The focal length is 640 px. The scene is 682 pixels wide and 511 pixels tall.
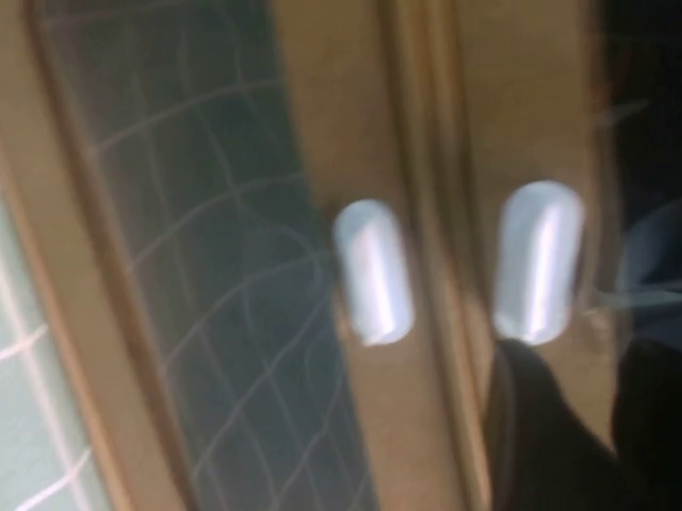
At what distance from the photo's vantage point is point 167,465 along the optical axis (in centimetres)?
22.5

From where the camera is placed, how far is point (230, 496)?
229 mm

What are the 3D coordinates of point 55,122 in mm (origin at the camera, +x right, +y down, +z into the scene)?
(-81, -41, 191)

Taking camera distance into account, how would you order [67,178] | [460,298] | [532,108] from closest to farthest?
[532,108] < [460,298] < [67,178]

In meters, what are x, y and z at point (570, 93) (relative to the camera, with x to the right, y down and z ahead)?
(0.052, -0.037, 0.140)

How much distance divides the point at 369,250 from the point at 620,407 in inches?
2.72

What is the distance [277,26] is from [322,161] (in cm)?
3.4

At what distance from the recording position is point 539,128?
0.475ft

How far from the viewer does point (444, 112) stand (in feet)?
0.494

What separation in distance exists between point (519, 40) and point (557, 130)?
0.070ft

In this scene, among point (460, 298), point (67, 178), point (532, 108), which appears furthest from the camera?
point (67, 178)

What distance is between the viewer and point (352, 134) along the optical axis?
160mm

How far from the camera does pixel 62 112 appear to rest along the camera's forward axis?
0.623 ft

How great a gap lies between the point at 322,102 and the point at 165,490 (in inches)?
5.88

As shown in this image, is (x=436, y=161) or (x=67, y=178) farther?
(x=67, y=178)

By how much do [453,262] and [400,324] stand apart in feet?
0.072

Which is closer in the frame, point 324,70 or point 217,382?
point 324,70

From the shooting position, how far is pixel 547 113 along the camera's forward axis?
0.143m

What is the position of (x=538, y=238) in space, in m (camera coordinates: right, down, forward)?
(0.046, -0.005, 0.145)

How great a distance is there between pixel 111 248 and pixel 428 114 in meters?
0.109

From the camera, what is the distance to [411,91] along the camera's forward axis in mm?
151

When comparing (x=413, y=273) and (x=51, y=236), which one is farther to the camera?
(x=51, y=236)

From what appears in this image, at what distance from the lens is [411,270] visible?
0.166 metres
